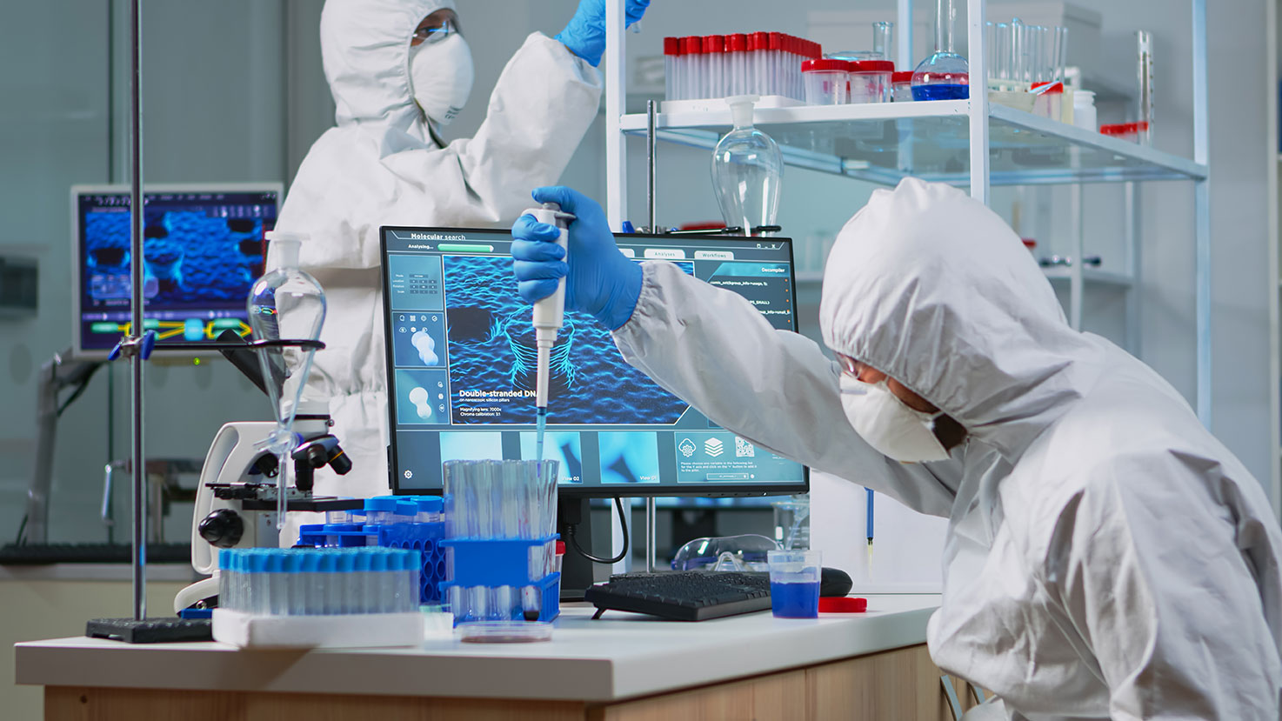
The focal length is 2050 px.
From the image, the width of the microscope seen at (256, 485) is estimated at eighteen centimetres.
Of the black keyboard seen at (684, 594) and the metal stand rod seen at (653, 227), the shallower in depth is the black keyboard.
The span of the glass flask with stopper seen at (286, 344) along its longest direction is thirty-two centimetres.
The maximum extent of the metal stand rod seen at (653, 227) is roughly sixty-six centimetres.
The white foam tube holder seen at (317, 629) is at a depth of two hundred three centimetres.
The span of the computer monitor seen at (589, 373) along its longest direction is fifty-four centimetres.
